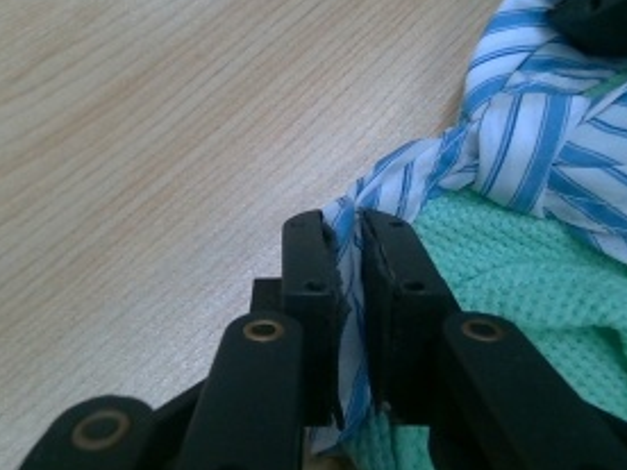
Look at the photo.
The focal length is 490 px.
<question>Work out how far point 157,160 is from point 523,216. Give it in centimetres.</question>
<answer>About 8.4 cm.</answer>
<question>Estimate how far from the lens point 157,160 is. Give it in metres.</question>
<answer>That's 0.120 m.</answer>
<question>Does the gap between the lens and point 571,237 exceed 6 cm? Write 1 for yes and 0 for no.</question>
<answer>1</answer>
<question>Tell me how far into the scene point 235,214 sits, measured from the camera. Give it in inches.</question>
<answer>Point 235,214 sits about 4.6 in away.</answer>
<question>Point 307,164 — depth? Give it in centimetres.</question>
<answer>Looks like 12.3 cm.</answer>
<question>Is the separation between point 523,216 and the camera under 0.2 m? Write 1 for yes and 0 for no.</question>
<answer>1</answer>
